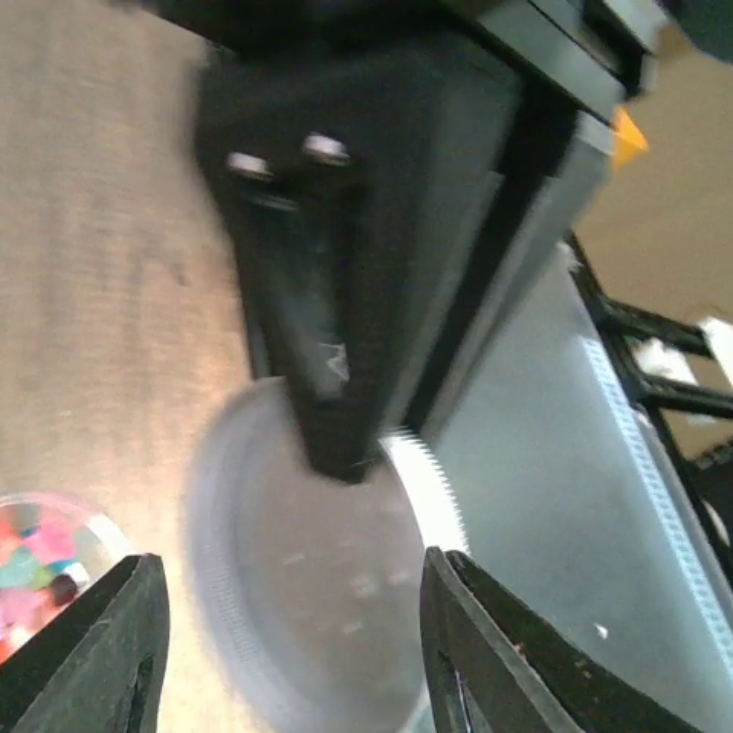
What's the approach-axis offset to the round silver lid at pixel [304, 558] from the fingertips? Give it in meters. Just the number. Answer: 0.040
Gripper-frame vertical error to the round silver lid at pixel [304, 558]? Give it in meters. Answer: down 0.029
